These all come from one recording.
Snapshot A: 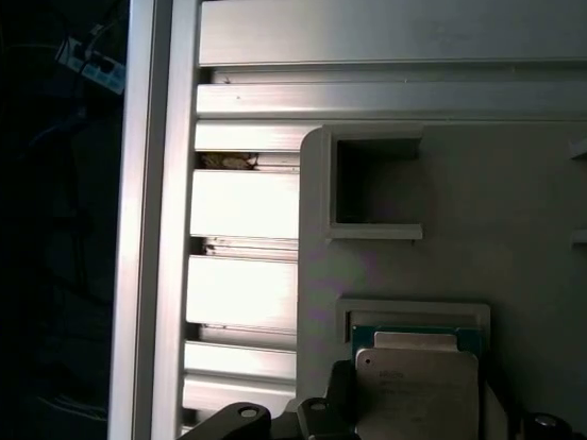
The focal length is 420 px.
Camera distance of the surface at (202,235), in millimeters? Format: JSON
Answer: {"result_mm": 201}
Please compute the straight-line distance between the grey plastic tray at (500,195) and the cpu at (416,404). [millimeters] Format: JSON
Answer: {"result_mm": 83}
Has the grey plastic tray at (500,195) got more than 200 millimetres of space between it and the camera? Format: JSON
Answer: {"result": false}
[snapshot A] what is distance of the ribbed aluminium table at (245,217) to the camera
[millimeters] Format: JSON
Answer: {"result_mm": 195}
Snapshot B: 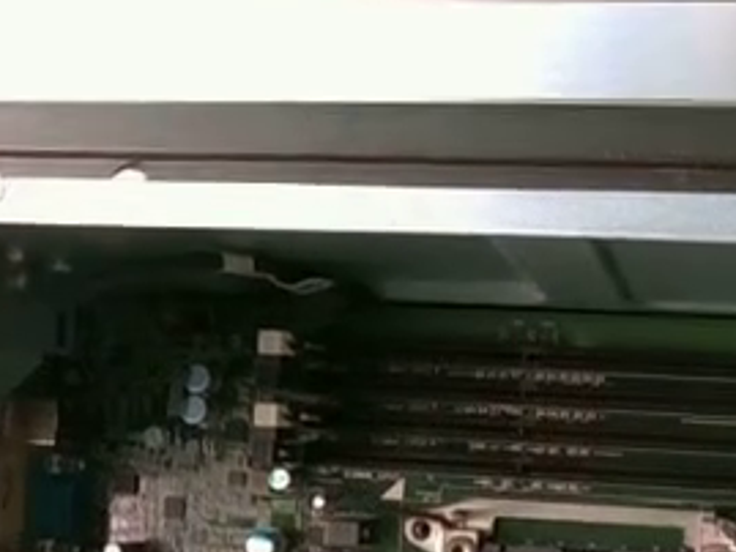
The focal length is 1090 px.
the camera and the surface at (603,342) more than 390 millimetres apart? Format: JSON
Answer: {"result": false}
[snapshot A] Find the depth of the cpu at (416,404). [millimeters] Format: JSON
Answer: {"result_mm": 121}
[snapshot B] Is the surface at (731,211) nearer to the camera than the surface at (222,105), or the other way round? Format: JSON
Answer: {"result": "surface at (731,211)"}
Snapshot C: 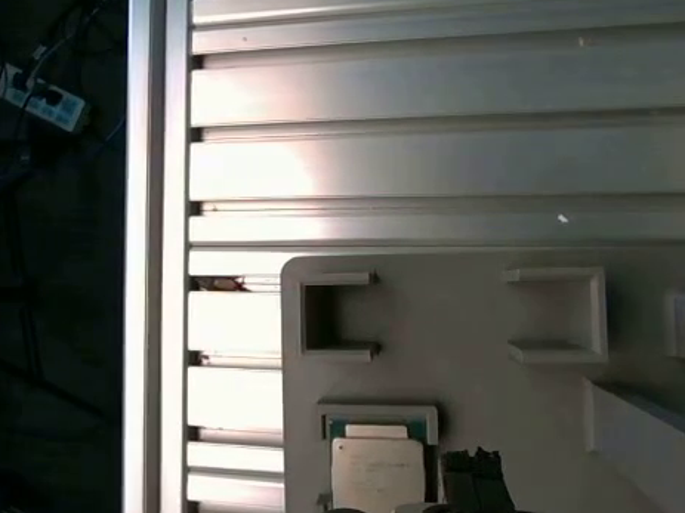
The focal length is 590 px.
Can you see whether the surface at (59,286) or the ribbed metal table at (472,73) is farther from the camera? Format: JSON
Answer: {"result": "surface at (59,286)"}
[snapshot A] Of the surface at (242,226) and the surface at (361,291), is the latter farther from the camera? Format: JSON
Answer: {"result": false}
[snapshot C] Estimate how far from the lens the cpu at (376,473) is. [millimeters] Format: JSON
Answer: {"result_mm": 266}
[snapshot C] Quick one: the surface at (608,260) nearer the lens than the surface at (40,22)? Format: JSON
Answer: {"result": true}
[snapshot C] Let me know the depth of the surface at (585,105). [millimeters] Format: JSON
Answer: {"result_mm": 272}
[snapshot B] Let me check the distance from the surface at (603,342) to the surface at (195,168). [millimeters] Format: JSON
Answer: {"result_mm": 157}
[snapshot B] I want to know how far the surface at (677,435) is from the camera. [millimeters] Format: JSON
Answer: {"result_mm": 282}
